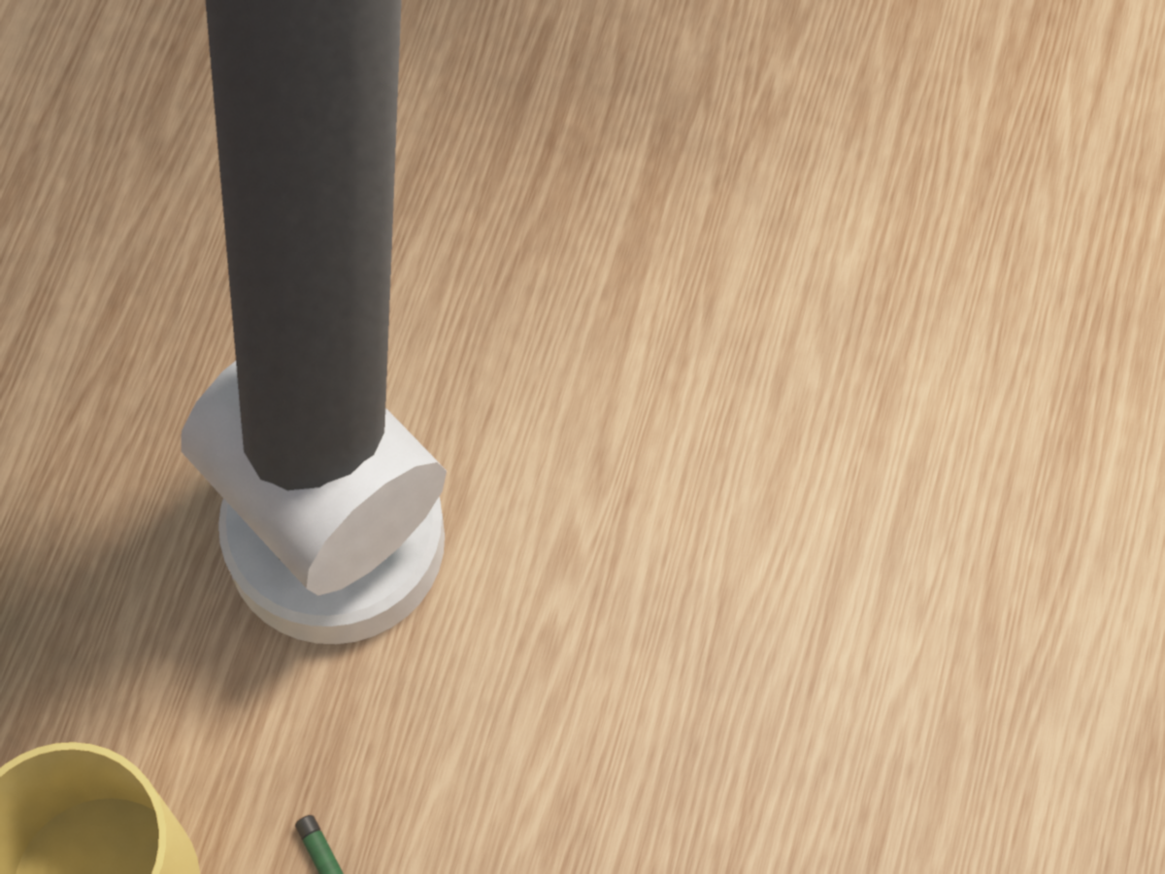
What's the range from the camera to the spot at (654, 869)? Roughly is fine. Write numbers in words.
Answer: one hundred centimetres
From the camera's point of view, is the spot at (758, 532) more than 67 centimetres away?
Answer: yes
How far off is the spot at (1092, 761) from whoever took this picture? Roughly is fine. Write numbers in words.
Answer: one hundred two centimetres
